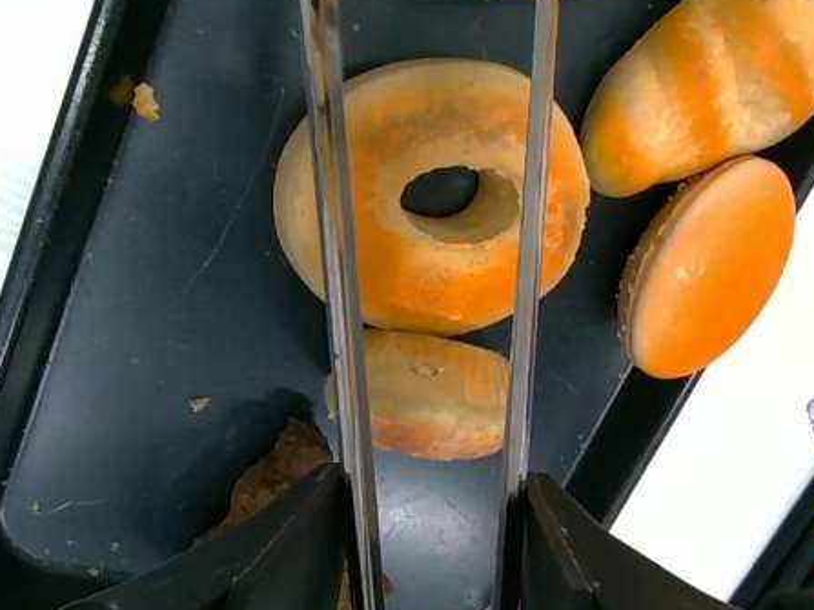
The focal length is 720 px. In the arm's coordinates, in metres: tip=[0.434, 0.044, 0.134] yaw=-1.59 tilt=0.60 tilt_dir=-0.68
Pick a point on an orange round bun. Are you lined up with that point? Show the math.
Orange round bun: at (707, 263)
Spot straight below the gripper: (317, 328)
Error right in the image ≈ 0.128 m
Error up in the image ≈ 0.020 m
Image right, in the arm's axes = (cos(yaw), sin(yaw)) = (cos(-1.59), sin(-1.59)) = (-0.019, -1.000)
Image up, in the arm's axes = (-sin(yaw), cos(yaw)) = (1.000, -0.019)
Move = error right · image right + error up · image up = 0.128 · (-0.019, -1.000) + 0.020 · (1.000, -0.019) = (0.018, -0.128) m
New position = tip + move = (0.434, 0.044) + (0.018, -0.128) = (0.452, -0.084) m
Length of the move = √(0.018² + (-0.128)²) = 0.129 m
Lined up (within 0.02 m)? 0.129 ≥ 0.02, so no
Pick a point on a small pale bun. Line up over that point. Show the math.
Small pale bun: at (436, 390)
Spot straight below the gripper: (317, 328)
Error right in the image ≈ 0.022 m
Error up in the image ≈ -0.005 m
Image right, in the arm's axes = (cos(yaw), sin(yaw)) = (cos(-1.59), sin(-1.59)) = (-0.019, -1.000)
Image up, in the arm's axes = (-sin(yaw), cos(yaw)) = (1.000, -0.019)
Move = error right · image right + error up · image up = 0.022 · (-0.019, -1.000) + (-0.005) · (1.000, -0.019) = (-0.005, -0.022) m
New position = tip + move = (0.434, 0.044) + (-0.005, -0.022) = (0.429, 0.022) m
Length of the move = √((-0.005)² + (-0.022)²) = 0.023 m
Already lined up (within 0.02 m)? 0.023 ≥ 0.02, so no
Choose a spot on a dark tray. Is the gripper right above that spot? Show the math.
Dark tray: at (153, 295)
Spot straight below the gripper: (317, 328)
Error right in the image ≈ -0.049 m
Error up in the image ≈ 0.017 m
Image right, in the arm's axes = (cos(yaw), sin(yaw)) = (cos(-1.59), sin(-1.59)) = (-0.019, -1.000)
Image up, in the arm's axes = (-sin(yaw), cos(yaw)) = (1.000, -0.019)
Move = error right · image right + error up · image up = -0.049 · (-0.019, -1.000) + 0.017 · (1.000, -0.019) = (0.018, 0.049) m
New position = tip + move = (0.434, 0.044) + (0.018, 0.049) = (0.452, 0.093) m
Length of the move = √(0.018² + 0.049²) = 0.052 m
Lined up (within 0.02 m)? 0.052 ≥ 0.02, so no
